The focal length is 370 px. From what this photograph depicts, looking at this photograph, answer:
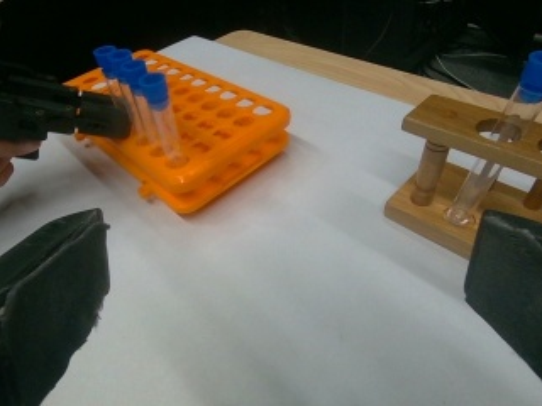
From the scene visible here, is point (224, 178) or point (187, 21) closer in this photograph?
point (224, 178)

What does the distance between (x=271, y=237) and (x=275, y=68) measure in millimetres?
282

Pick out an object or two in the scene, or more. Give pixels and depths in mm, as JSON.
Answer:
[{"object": "white counter", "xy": [297, 279], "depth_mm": 245}]

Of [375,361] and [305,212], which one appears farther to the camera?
[305,212]

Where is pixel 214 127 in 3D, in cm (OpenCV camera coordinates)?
(-4.6, -6.1, 29.7)

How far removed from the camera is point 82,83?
0.386 m

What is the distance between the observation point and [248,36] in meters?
0.614

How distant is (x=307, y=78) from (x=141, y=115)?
248 mm

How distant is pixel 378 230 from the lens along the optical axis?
26.9cm

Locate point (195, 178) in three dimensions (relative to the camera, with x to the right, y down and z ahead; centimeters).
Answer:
(-5.4, -1.8, 26.1)

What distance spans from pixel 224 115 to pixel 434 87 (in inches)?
10.59

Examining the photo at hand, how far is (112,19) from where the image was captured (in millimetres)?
1058

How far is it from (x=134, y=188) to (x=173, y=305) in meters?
0.133

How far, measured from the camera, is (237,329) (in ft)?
0.732

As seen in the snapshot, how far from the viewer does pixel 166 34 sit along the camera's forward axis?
4.081 feet

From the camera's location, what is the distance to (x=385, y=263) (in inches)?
9.81

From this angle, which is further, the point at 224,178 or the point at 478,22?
the point at 478,22

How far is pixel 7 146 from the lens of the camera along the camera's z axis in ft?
0.814
